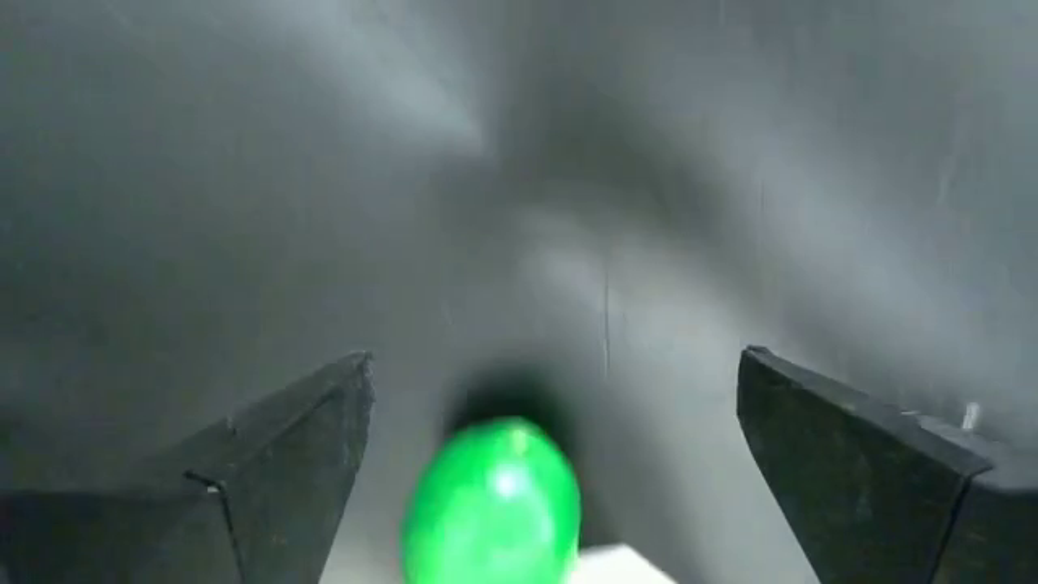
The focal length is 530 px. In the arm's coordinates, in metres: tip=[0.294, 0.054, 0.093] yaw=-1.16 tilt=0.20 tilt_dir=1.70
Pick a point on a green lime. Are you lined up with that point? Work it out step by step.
Green lime: at (492, 498)
Spot straight below the gripper: (594, 257)
Gap right in the image ≈ -0.029 m
Gap up in the image ≈ -0.078 m
Image right, in the arm's axes = (cos(yaw), sin(yaw)) = (cos(-1.16), sin(-1.16)) = (0.399, -0.917)
Image up, in the arm's axes = (-sin(yaw), cos(yaw)) = (0.917, 0.399)
Move = gap right × image right + gap up × image up = -0.029 × (0.399, -0.917) + (-0.078) × (0.917, 0.399) = (-0.083, -0.005) m
Goal = tip + move = (0.294, 0.054) + (-0.083, -0.005) = (0.211, 0.049) m
Distance to move = √((-0.083)² + (-0.005)²) = 0.083 m
Lined up (within 0.02 m)? 0.083 ≥ 0.02, so no
